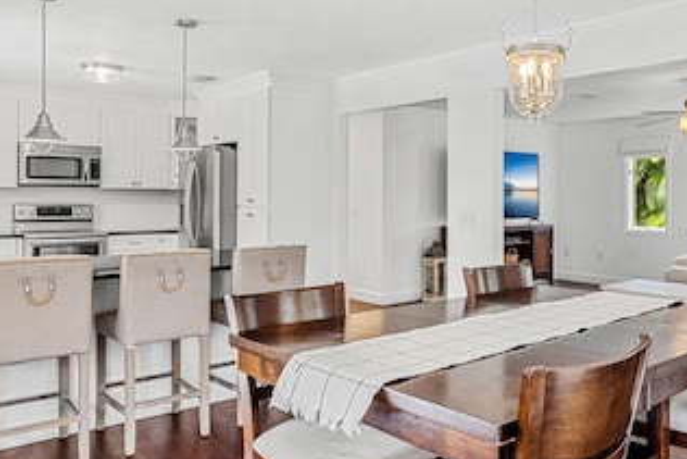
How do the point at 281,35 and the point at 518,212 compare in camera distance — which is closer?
the point at 281,35

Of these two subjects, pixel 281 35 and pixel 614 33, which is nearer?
pixel 614 33

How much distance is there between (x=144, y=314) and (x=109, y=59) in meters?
2.71

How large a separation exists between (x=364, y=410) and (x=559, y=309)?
1.20 meters

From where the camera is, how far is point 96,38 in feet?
15.6

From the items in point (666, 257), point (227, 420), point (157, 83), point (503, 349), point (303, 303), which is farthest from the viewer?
point (666, 257)

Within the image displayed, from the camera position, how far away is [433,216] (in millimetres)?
7979

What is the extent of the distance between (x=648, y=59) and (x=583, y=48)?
45 cm

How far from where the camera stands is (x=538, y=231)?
834 cm

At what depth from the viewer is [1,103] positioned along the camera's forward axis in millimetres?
6715

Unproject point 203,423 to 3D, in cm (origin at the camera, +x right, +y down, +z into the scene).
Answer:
(-72, 102, 375)

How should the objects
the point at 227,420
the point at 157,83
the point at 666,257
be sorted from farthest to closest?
the point at 666,257, the point at 157,83, the point at 227,420

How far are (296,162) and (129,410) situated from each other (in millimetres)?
2874

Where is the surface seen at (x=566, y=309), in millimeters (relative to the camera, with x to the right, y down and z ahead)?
(836, 300, 2431)

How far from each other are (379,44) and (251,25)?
924mm

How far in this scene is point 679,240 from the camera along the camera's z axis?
309 inches

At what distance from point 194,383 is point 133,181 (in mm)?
3749

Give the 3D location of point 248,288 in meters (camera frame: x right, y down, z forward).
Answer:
(-0.51, 0.33, 3.92)

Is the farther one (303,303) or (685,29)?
(685,29)

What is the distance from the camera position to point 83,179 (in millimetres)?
7122

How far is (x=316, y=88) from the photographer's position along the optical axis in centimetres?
600

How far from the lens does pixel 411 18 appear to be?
3.99 metres

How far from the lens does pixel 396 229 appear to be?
7660 mm
